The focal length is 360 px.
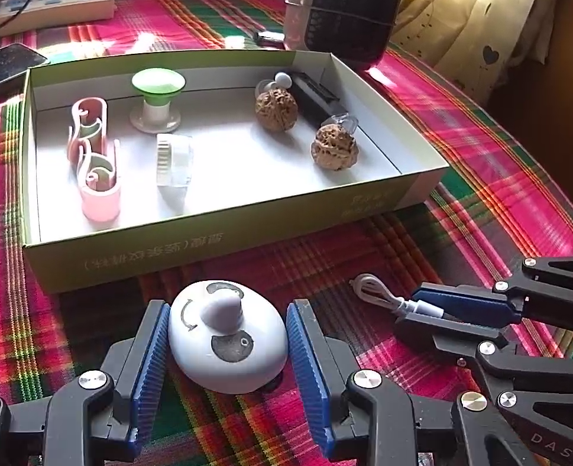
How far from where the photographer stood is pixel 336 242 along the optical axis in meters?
0.200

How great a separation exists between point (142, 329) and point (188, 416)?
0.049 meters

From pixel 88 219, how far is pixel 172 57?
0.133 meters

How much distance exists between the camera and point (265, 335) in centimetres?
11.0

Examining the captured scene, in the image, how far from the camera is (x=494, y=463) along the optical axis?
57 mm

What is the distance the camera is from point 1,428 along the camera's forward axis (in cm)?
5.1

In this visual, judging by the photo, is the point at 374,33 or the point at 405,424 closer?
the point at 405,424

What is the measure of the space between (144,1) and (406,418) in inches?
19.95

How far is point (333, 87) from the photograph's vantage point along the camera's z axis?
296mm

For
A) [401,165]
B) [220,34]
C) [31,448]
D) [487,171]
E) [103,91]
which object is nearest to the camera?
[31,448]

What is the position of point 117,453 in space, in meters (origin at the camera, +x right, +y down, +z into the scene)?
(-0.035, 0.050, 0.063)

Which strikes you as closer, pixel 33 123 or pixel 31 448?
pixel 31 448

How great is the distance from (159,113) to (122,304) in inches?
4.91

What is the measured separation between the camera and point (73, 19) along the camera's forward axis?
11.60 inches

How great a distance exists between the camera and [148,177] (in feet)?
0.613

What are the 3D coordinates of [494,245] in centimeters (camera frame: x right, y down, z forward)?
(16.1, 1.1, 24.8)

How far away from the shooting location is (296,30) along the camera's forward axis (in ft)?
1.030
